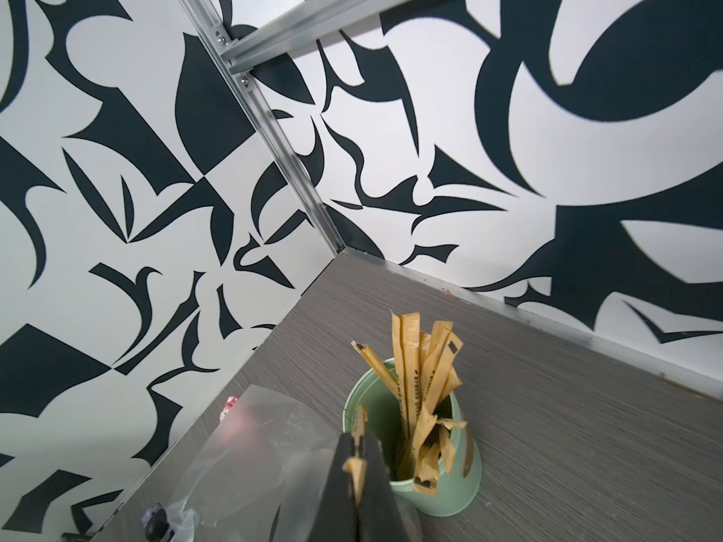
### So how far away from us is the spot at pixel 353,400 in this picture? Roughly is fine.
305 millimeters.

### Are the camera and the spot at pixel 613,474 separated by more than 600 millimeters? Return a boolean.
False

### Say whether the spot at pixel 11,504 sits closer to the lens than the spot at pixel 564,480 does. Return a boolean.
False

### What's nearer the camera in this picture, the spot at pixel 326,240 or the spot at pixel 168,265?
The spot at pixel 168,265.

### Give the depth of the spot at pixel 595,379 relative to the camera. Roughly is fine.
367 millimeters.

